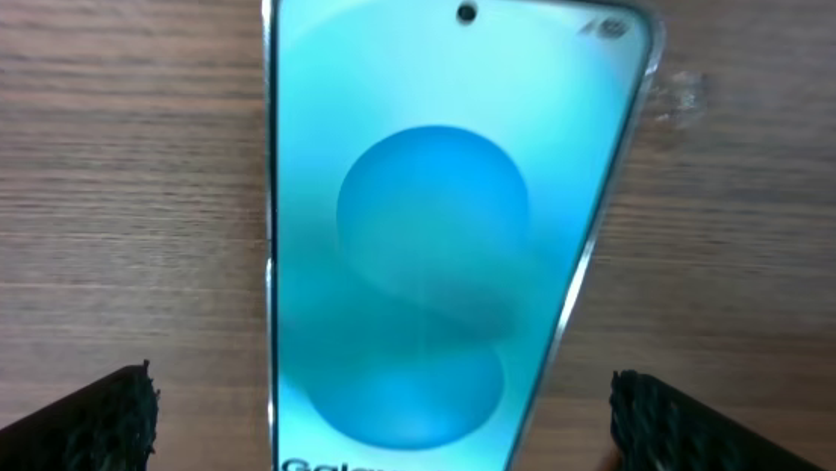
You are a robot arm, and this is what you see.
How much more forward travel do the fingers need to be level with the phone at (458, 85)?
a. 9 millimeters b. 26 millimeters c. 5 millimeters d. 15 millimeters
b.
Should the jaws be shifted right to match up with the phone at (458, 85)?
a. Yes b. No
a.
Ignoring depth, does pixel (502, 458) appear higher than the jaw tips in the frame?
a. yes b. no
b.
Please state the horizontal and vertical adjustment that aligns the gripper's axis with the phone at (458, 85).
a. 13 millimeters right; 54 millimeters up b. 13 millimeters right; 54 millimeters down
a.
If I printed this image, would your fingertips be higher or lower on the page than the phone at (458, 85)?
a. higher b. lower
b.
